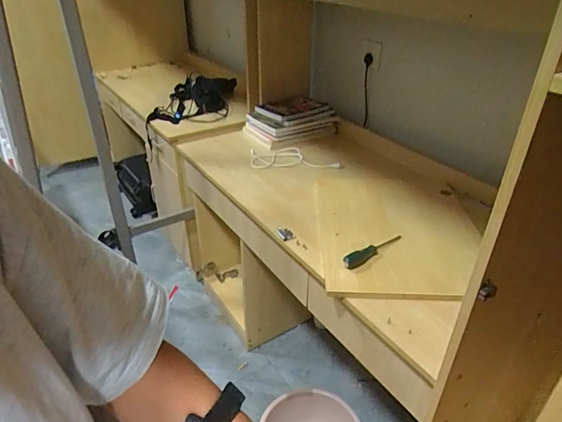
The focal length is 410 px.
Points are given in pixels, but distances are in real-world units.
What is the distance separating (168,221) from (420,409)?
1.256 meters

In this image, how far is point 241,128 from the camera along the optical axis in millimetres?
1616

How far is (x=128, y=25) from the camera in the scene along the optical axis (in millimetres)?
2393

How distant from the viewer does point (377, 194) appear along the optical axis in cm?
115.0

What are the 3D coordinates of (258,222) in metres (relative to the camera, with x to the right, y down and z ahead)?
(-0.062, 0.033, 1.124)

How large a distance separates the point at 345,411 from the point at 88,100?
131.5cm

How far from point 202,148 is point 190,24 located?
4.013ft

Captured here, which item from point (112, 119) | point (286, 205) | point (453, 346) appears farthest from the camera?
point (112, 119)

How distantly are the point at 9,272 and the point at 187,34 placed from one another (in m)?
2.488

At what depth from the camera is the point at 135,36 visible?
8.050 ft

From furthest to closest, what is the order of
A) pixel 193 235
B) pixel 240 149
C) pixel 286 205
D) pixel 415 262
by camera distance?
pixel 193 235 → pixel 240 149 → pixel 286 205 → pixel 415 262

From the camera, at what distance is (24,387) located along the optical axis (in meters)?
0.228

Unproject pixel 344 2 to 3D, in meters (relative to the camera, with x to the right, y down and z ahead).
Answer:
(0.195, -0.634, 1.250)

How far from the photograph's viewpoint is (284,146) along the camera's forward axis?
1412 mm

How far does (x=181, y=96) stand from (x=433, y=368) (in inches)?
65.45

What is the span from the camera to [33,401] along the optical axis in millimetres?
235

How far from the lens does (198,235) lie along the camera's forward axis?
1754 mm

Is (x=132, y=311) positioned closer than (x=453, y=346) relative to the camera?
Yes

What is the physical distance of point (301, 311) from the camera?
60.74 inches

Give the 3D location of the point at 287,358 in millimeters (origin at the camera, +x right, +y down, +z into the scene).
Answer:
(26, 558, 1556)

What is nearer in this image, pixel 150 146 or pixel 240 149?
pixel 240 149

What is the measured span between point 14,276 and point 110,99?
218.4 centimetres

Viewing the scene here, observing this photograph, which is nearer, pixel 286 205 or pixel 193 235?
pixel 286 205
